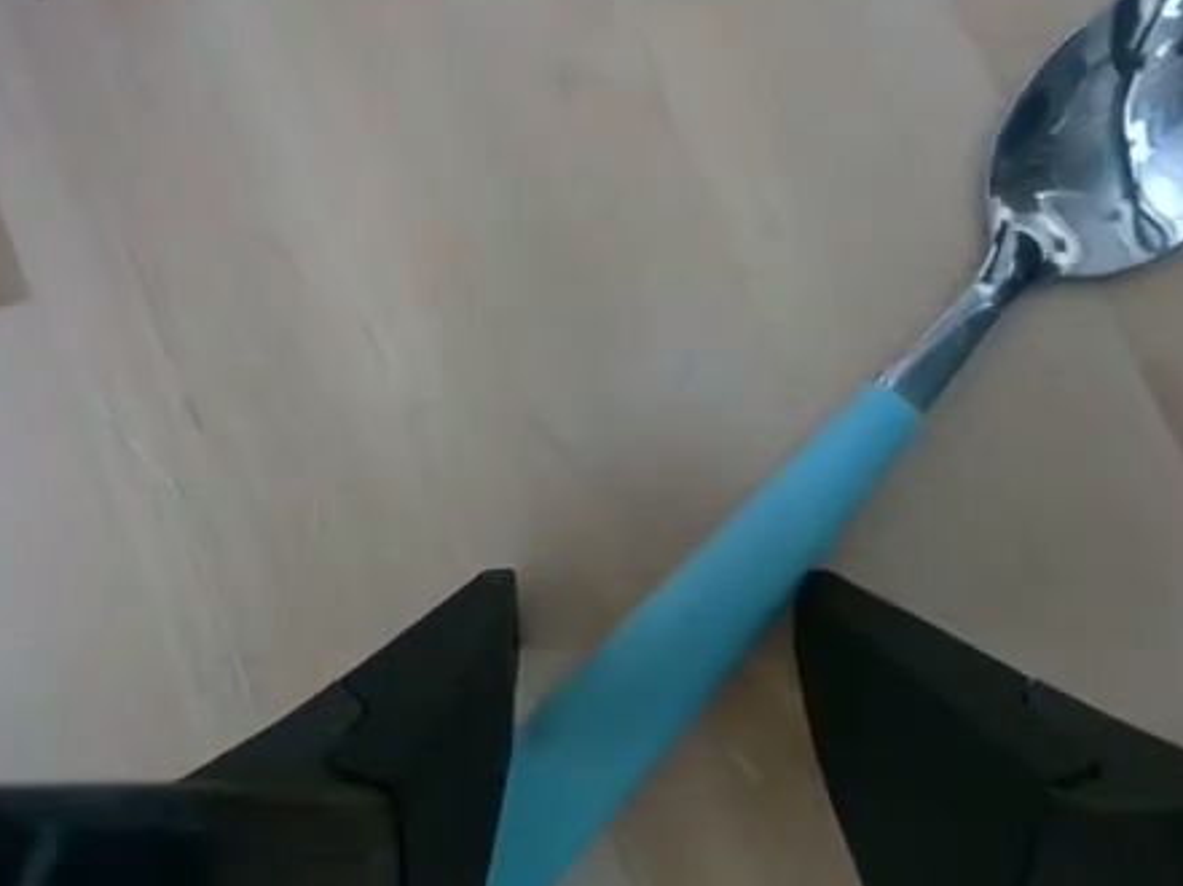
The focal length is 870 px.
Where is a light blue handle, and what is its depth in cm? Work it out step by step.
Location: (615, 715)
Opposite edges: (635, 613), (719, 684)
Span in pixels = √((719 − 635)² + (684 − 613)²) = 110 px
Physical span ≈ 1.2 cm
Distance = focal length × physical span / span in pixels = 870 × 1.2 / 110 = 9.5 cm
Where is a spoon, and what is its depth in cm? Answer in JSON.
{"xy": [1152, 111], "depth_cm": 9.5}
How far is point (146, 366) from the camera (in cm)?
9.7
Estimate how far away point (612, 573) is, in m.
0.094
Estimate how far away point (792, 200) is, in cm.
9.7
